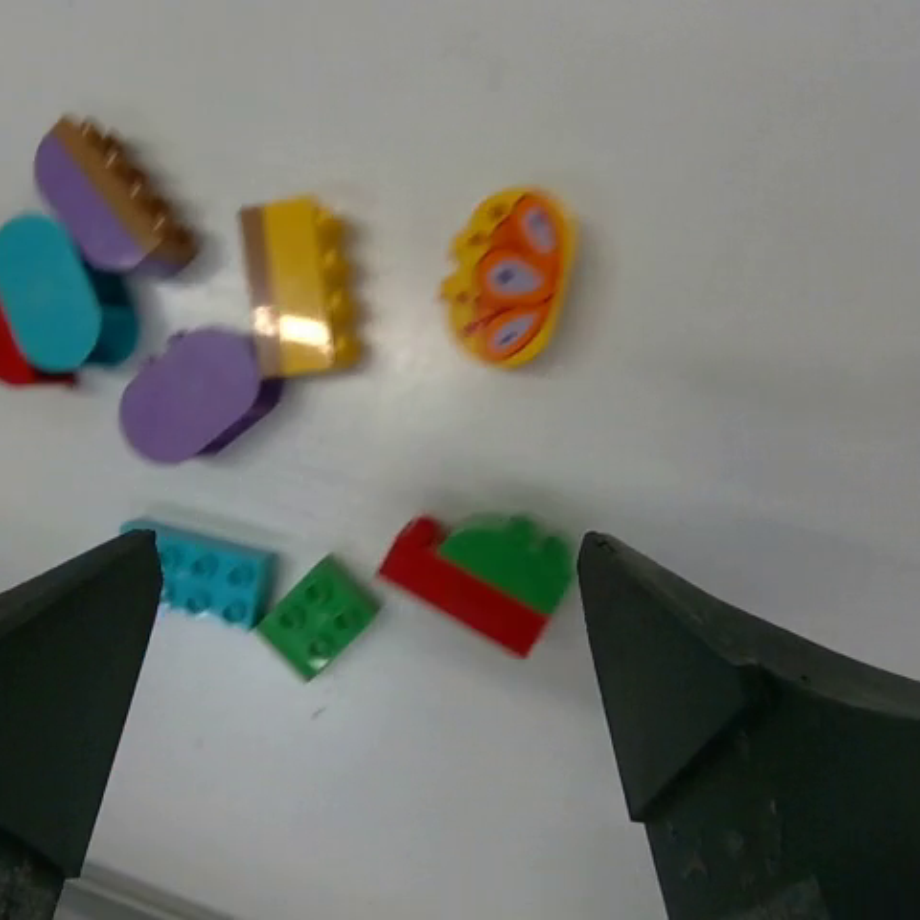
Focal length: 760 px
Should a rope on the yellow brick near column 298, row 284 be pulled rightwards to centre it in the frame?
yes
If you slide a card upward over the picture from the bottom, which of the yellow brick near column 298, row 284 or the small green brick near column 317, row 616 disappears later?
the yellow brick
